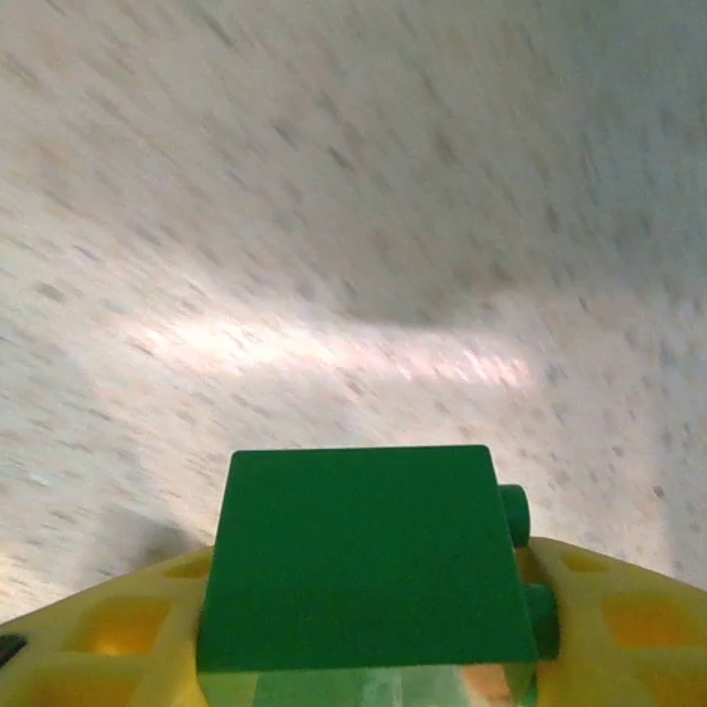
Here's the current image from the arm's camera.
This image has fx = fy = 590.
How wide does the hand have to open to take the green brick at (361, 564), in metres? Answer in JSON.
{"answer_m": 0.040}

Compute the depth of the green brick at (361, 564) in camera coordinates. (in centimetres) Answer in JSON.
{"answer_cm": 7.7}

